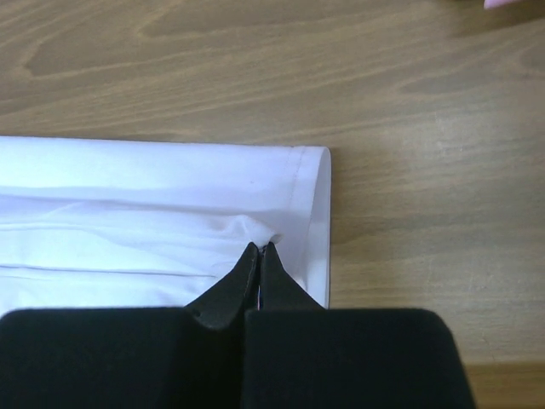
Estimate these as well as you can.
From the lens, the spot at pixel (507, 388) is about 18.6 cm away.
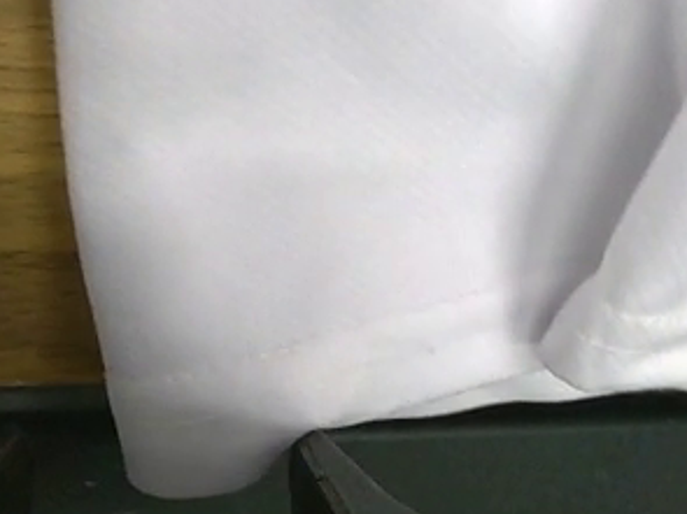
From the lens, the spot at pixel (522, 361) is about 16.6 cm away.
